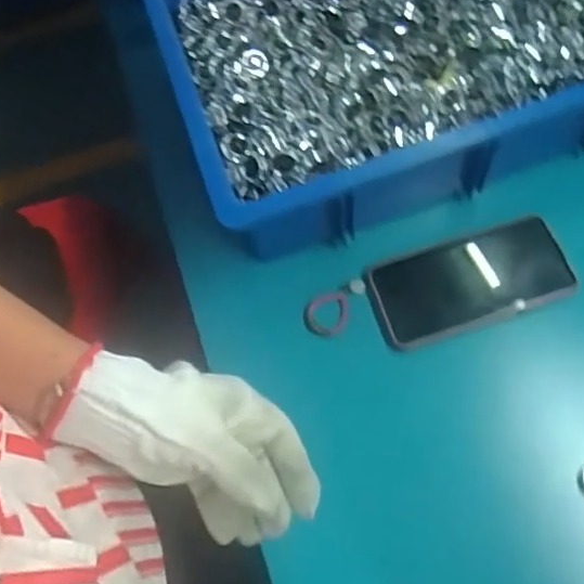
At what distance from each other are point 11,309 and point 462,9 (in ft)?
1.629

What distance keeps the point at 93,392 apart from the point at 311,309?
22.3 centimetres

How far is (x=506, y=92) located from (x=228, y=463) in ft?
1.311

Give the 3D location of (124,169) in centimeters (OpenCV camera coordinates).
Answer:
(-38.1, -28.3, 143.0)

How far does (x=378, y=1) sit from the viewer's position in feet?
2.017

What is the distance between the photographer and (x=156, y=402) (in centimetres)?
36.5

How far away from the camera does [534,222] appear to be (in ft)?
1.798

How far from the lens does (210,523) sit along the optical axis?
0.414 metres

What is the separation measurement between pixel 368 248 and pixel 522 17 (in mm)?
262

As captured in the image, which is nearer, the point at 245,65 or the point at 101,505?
the point at 101,505

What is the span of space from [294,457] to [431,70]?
408 millimetres

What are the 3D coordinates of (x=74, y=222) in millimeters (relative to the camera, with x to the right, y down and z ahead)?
(-313, -104, 925)

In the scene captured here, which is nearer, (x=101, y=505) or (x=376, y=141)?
(x=101, y=505)

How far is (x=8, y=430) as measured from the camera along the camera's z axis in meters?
0.341

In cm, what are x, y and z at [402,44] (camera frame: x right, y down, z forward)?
(11.3, -25.2, 60.2)

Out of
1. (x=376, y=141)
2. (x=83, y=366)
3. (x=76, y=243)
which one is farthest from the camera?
(x=76, y=243)

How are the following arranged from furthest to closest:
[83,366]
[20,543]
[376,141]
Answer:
1. [376,141]
2. [83,366]
3. [20,543]

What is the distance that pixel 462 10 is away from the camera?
594 mm

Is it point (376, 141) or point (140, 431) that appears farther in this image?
point (376, 141)

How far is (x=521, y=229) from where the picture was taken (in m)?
0.551

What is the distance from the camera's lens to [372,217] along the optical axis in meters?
0.577

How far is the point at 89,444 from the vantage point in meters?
0.380

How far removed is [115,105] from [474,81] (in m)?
1.938
